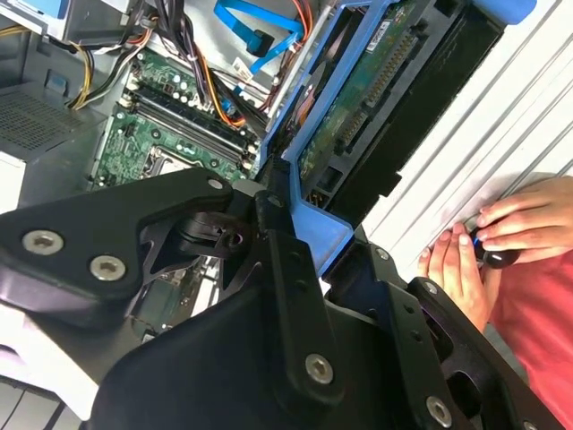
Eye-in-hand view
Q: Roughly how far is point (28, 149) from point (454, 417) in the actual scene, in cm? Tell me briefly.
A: The distance is about 35.5 cm.
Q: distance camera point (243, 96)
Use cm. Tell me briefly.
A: 35.6 cm from the camera.
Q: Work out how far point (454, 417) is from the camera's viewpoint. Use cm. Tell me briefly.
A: 6.9 cm, roughly.
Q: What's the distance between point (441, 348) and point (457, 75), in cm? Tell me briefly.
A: Just about 8.5 cm.
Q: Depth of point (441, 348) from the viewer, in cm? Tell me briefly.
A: I'd say 10.8 cm.
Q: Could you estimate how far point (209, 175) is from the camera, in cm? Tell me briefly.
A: Somewhere near 11.4 cm.
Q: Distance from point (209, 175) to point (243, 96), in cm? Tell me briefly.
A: Around 26.5 cm.
